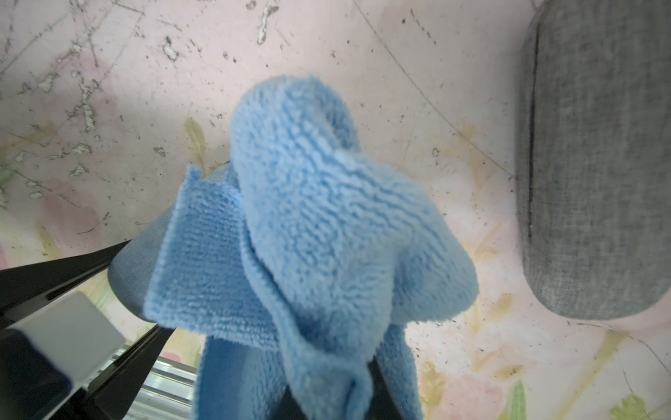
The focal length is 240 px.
Estimate the depth separation of the spot at pixel column 132, row 318 relative to the spot at pixel column 601, row 316. A rough figure will do.
106 millimetres

Is it the case that the spot at pixel column 583, row 351 lies farther from the camera than the spot at pixel column 222, row 54? Write 1 for yes and 0 for no.
1

In this picture, how far from the camera is the spot at pixel column 151, row 107? A rough figure will do.
167 millimetres

